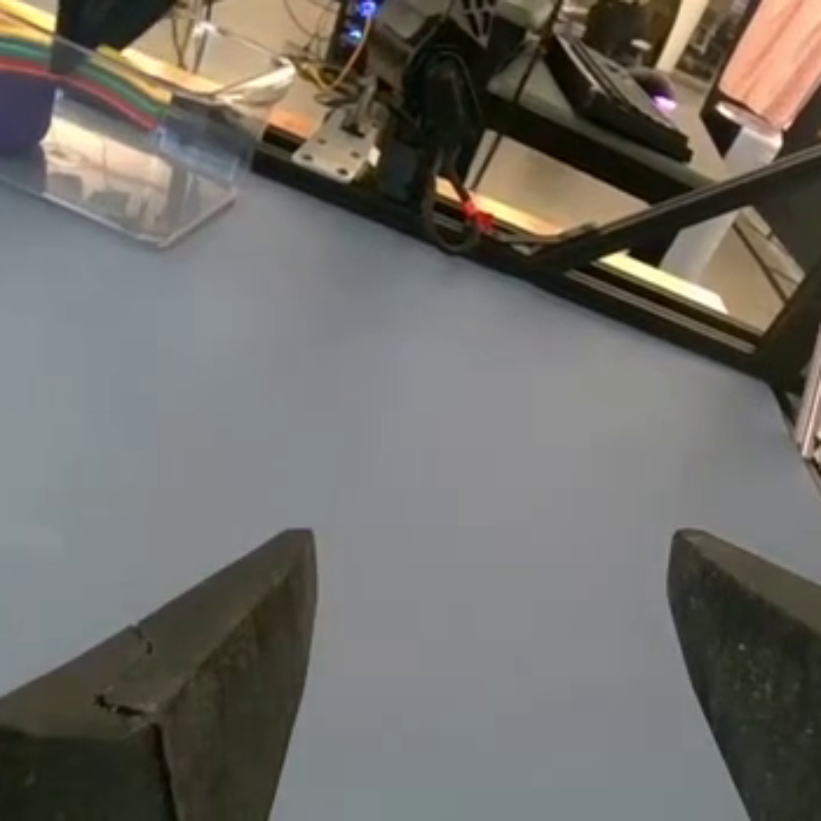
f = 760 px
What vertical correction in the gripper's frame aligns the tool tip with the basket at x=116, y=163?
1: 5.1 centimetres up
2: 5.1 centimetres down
1: 5.1 centimetres up
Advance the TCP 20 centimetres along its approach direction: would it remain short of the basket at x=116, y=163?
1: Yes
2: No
1: Yes
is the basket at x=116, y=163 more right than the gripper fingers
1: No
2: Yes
1: No
